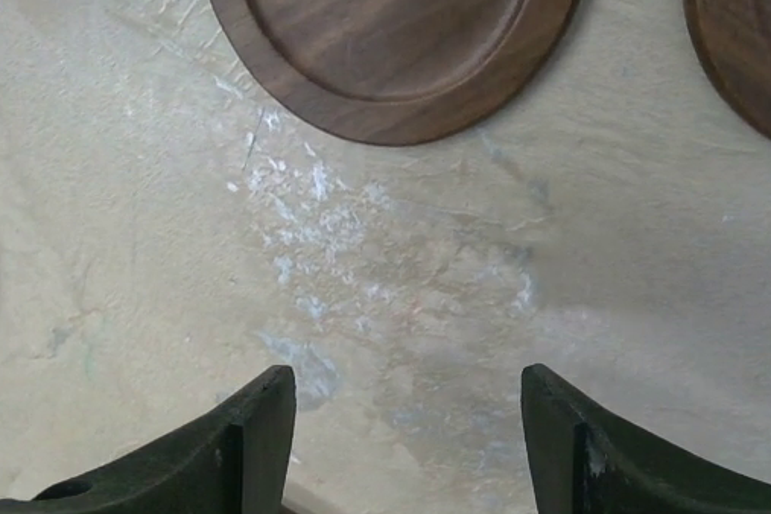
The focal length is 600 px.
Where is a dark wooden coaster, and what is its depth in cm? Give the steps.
Location: (390, 41)
Edges: (231, 41), (555, 41)
Span in the image = 555 - 231 = 324 px
True span ≈ 7.7 cm
Depth = focal length · true span / span in the image = 600 · 7.7 / 324 = 14.3 cm
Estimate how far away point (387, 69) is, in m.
0.140
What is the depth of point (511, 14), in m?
0.128
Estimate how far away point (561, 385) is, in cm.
12.6
